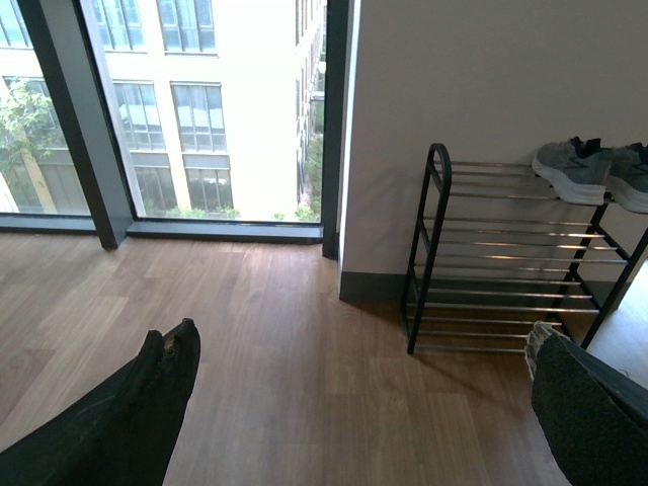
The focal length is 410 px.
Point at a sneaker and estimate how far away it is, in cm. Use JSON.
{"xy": [574, 166], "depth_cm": 72.3}
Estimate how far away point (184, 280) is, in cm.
125.7
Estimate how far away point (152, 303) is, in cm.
117.1
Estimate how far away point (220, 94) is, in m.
1.340
